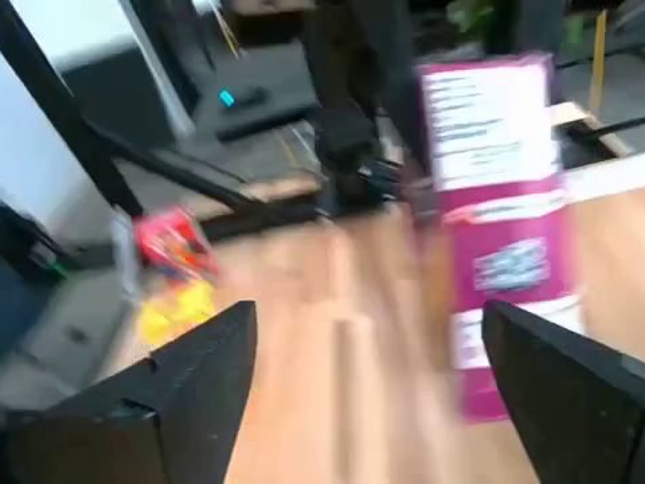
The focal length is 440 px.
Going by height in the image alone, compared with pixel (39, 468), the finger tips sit higher.
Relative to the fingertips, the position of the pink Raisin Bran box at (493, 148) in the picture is higher.
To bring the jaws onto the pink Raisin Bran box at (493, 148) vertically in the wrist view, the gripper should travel 3.5 cm up.
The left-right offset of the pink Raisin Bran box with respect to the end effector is 4.0 cm to the right.
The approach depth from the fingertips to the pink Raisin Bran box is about 4.5 cm.
